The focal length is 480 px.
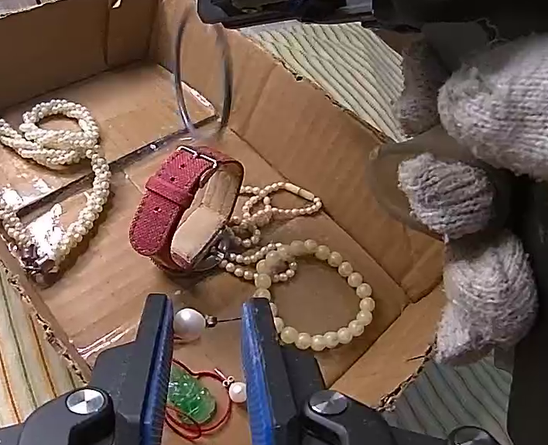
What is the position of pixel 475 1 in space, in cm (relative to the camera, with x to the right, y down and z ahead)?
(4.4, -4.4, 8.6)

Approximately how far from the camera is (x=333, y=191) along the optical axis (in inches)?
10.49

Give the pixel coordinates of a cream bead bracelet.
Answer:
[320,298]

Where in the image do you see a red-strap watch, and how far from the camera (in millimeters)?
[180,205], 185 millimeters

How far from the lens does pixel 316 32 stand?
402mm

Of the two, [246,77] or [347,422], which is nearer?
[347,422]

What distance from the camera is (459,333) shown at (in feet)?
0.36

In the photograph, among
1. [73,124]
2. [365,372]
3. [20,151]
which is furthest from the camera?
[73,124]

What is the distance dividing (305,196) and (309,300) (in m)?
0.07

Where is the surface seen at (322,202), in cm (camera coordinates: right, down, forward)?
(2.8, -1.1, 27.4)

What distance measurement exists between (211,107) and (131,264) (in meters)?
0.13

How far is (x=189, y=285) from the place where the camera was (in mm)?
223

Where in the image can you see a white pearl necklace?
(49, 182)

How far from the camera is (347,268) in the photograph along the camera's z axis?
0.805ft

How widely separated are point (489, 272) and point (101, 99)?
0.837 feet

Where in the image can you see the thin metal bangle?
(203, 81)

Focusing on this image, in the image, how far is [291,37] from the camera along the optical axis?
1.263 ft

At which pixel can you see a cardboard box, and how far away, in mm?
(313,121), 258 mm

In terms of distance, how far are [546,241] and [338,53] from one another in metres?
0.33

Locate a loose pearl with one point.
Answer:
(190, 325)

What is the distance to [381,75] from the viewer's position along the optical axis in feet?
1.27

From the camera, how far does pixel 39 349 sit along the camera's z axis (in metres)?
0.19

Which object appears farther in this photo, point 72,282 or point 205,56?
point 205,56
